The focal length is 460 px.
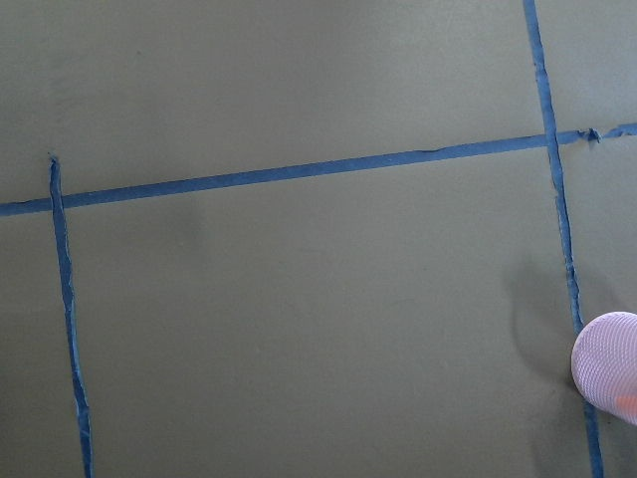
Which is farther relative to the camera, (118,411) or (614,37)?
(614,37)

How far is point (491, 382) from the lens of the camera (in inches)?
14.72

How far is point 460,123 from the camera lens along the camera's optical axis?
379mm

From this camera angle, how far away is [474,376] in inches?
14.70

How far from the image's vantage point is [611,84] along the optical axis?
385mm

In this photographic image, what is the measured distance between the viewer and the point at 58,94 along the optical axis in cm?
36.7

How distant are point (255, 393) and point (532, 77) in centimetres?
34.3

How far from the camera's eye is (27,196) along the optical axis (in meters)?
0.364

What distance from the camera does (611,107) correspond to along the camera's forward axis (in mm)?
384

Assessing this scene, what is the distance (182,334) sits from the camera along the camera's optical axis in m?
0.366

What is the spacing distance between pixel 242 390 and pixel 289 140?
203 mm

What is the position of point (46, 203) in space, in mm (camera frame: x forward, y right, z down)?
(365, -215, -30)

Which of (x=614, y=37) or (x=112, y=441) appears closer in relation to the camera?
(x=112, y=441)

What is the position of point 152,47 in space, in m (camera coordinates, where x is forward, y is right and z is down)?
(0.371, -0.133, -0.156)

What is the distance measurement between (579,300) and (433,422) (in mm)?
156

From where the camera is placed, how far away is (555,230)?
380 millimetres

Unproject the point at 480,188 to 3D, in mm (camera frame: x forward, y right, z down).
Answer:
(378, 132, -43)

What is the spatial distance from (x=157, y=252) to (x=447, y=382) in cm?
25.4

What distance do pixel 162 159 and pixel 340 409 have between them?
0.244 meters

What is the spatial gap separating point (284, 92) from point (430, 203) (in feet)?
0.489
